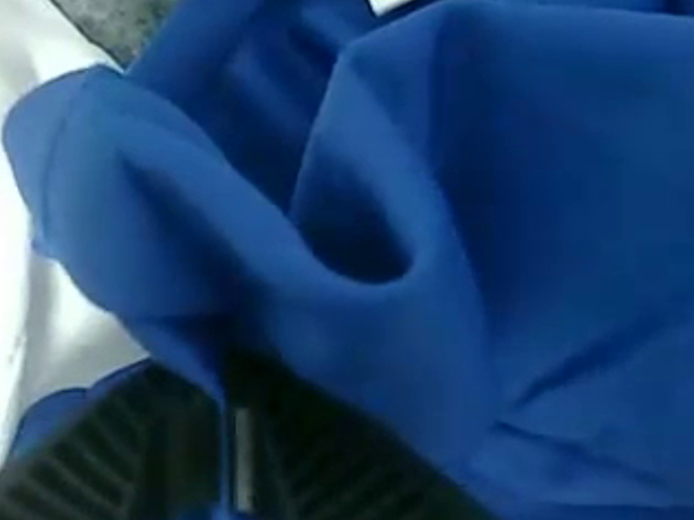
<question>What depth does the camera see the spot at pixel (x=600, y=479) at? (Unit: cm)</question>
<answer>That's 15 cm.</answer>
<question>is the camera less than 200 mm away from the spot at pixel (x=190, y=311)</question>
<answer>Yes</answer>
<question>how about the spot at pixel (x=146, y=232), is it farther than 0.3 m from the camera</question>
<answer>No</answer>
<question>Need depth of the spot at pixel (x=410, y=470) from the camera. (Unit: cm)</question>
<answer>The camera is 11 cm from the spot at pixel (x=410, y=470).</answer>
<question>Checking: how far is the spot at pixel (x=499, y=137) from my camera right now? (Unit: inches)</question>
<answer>Depth: 6 in.</answer>
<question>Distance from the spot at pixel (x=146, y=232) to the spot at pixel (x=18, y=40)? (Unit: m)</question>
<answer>My estimate is 0.05 m.</answer>
